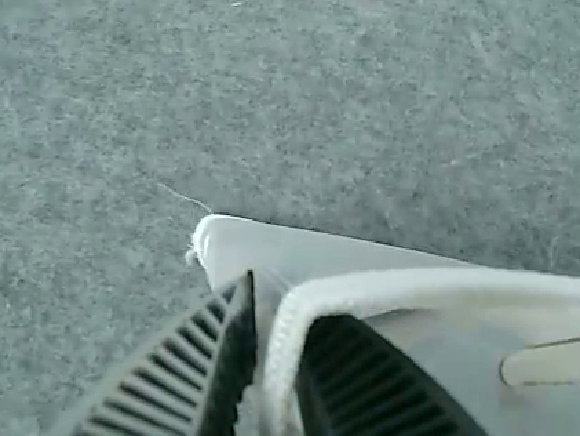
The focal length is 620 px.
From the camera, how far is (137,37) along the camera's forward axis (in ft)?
1.127

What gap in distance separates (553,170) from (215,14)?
0.204 metres

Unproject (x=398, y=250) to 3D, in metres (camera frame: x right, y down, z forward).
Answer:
(0.053, 0.016, 0.301)

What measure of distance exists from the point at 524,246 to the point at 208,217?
0.158m

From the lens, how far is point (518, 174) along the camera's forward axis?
0.323 metres

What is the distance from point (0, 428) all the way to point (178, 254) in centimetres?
10.2

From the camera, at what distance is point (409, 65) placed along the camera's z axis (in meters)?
0.349

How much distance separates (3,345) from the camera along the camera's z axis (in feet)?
0.911

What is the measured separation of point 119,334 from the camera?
28.1 centimetres

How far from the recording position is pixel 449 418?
0.092 metres

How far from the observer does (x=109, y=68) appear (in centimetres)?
33.5

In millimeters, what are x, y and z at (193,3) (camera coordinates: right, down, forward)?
(-54, -120, 355)

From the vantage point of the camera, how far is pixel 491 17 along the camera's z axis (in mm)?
365

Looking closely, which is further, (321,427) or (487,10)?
(487,10)

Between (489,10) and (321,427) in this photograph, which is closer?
(321,427)

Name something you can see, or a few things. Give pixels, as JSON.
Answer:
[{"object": "clear pouch", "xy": [464, 290]}]

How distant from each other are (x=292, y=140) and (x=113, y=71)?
101 millimetres
